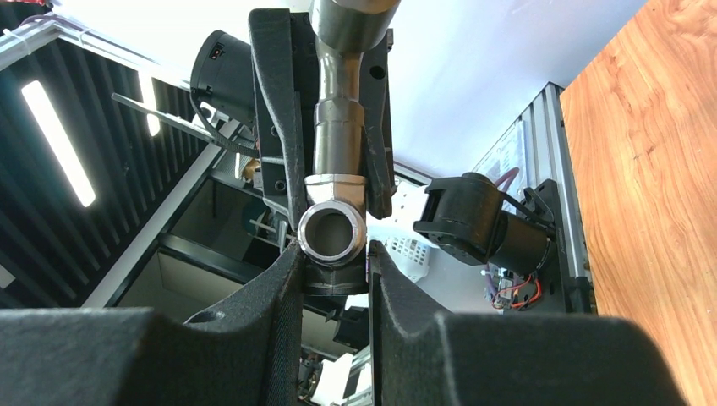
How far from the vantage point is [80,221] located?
3.197m

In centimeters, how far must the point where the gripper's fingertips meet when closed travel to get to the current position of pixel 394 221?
30.7

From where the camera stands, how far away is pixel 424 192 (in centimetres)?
42.1

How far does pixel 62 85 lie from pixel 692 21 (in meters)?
3.328

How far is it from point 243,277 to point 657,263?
422.0 cm

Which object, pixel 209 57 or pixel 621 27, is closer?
pixel 209 57

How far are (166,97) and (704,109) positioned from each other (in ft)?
14.124

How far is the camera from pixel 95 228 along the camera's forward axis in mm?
3389

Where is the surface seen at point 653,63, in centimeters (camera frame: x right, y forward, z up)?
(31.4, 37.8, 14.5)

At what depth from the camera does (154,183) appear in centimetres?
399.9

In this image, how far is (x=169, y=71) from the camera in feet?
2.461

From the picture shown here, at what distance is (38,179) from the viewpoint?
2695mm

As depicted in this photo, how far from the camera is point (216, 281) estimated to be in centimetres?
421.6

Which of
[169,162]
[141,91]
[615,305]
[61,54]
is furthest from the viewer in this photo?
[169,162]

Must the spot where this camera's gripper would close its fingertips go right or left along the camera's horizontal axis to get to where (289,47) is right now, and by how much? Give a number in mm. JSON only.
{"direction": "left", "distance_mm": 26}

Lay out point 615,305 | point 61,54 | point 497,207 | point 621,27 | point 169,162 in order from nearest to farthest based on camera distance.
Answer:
1. point 615,305
2. point 497,207
3. point 621,27
4. point 61,54
5. point 169,162

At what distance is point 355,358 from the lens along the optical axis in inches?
38.26

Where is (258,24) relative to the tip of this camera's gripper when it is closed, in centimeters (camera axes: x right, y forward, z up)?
(-4.2, 3.1, 10.7)

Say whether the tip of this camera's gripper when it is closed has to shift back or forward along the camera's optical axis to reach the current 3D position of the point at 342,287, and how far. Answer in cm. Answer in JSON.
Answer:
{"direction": "back", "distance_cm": 2.0}

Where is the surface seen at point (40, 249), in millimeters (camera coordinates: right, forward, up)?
(-2580, 2944, -401)

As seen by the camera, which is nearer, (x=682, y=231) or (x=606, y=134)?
(x=682, y=231)

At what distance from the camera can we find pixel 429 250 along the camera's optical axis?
0.787 metres

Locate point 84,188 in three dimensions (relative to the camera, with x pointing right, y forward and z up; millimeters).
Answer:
(-2220, 2947, 104)

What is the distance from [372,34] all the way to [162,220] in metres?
4.524

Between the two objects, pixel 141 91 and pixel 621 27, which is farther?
pixel 141 91

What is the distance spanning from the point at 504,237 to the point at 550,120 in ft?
0.819

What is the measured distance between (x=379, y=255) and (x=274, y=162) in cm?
9.4
